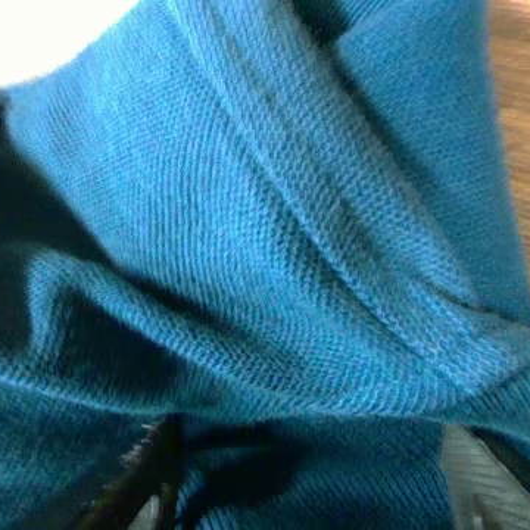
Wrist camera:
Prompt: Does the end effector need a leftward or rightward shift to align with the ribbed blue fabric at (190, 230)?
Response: left

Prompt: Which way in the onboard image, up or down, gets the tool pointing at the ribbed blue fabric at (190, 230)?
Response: up

